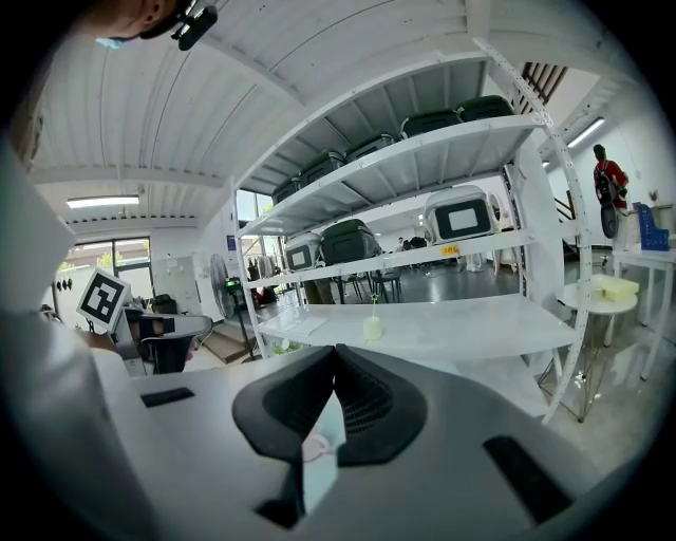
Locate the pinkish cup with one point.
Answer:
(314, 447)

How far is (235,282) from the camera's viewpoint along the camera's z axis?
1662 mm

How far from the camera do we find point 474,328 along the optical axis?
0.602 meters

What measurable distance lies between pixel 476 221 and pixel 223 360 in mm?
2976

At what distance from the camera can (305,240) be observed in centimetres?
101.8

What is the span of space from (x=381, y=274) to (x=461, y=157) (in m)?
1.676

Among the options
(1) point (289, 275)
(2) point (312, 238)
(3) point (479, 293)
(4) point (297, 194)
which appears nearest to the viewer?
(4) point (297, 194)

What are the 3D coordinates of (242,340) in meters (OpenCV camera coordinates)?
(-1.483, 1.145, 2.116)

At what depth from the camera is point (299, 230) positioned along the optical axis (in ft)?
5.318

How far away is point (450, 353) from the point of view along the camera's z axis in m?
0.518

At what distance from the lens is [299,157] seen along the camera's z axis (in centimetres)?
107.3

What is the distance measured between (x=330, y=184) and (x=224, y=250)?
14.579ft

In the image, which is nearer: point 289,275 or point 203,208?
point 289,275

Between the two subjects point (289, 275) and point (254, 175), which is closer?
point (289, 275)

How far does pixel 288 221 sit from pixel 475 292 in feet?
8.921

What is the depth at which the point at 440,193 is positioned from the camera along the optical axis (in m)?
0.630

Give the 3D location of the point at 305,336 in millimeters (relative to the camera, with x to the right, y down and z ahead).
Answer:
(-197, 421, 903)

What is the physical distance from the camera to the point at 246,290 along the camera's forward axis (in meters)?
1.209
